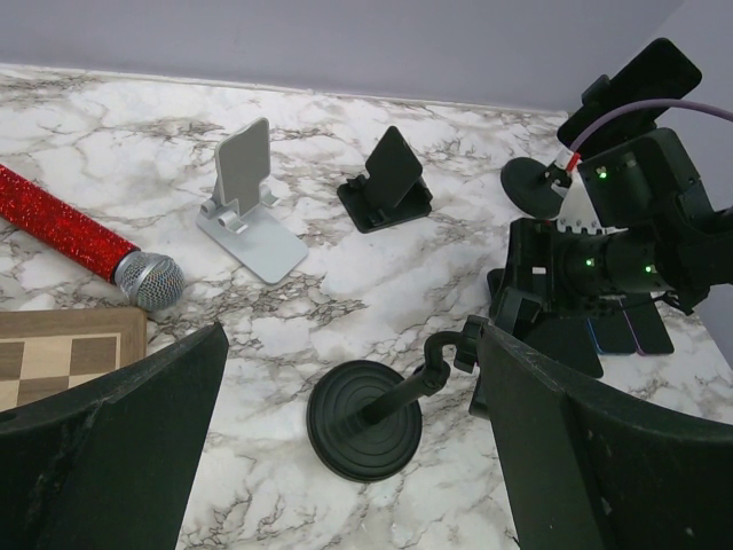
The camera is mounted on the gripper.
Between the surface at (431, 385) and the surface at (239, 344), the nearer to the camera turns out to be the surface at (431, 385).
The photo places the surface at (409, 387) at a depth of 13.0 inches.
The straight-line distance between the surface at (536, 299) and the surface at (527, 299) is 0.2 inches.
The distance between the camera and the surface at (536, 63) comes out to 28.8 inches.
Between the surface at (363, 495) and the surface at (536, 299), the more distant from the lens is the surface at (363, 495).
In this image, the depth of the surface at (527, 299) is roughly 10.4 inches.
